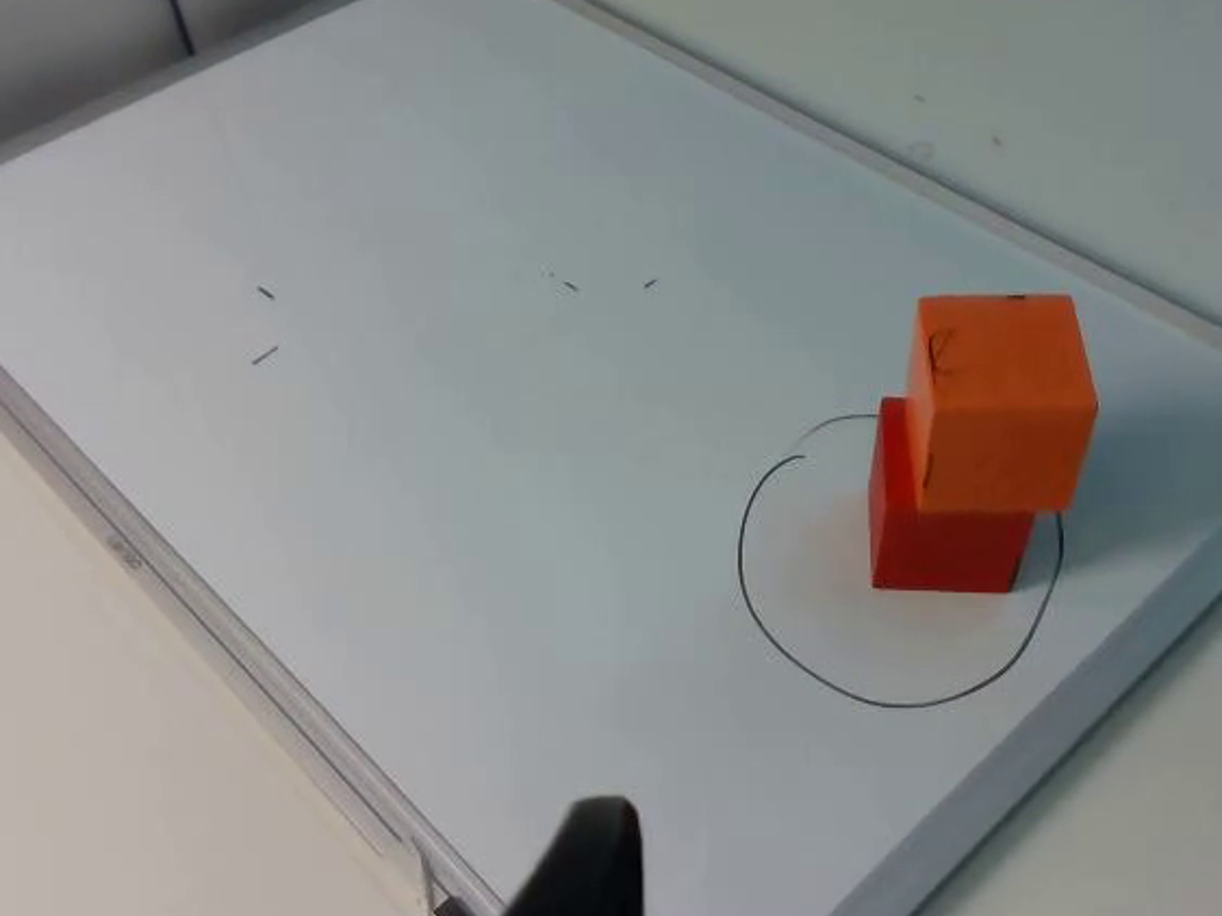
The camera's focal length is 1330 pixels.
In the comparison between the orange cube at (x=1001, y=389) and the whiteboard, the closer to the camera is the orange cube.
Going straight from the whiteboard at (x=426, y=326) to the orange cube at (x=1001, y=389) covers 28.2 cm.
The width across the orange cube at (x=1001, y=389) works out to 6.1 cm.
